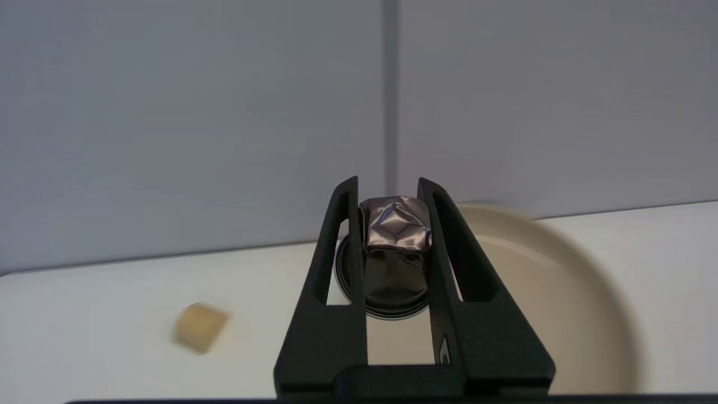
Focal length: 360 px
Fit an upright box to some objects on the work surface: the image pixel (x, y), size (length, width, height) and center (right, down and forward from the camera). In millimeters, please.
yellow cube: [199, 325]; [35, 33, 19]; [-136, 107, 309] mm

